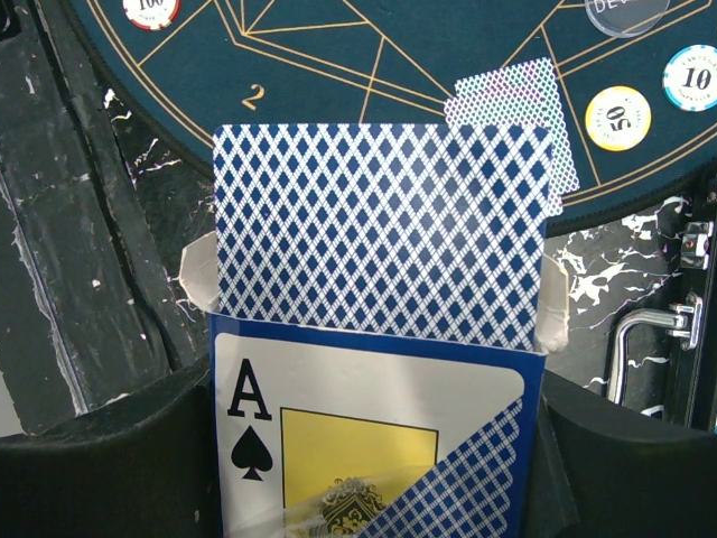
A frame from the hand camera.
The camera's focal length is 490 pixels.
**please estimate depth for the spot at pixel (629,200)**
About 305 millimeters.

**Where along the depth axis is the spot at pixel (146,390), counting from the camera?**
About 93 millimeters.

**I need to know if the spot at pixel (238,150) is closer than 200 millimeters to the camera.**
Yes.

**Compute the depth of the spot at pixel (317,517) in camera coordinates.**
About 95 millimeters.

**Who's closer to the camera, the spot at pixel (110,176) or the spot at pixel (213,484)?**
The spot at pixel (213,484).

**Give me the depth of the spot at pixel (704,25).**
About 293 millimeters.

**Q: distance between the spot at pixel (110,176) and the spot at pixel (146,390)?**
About 310 millimeters.

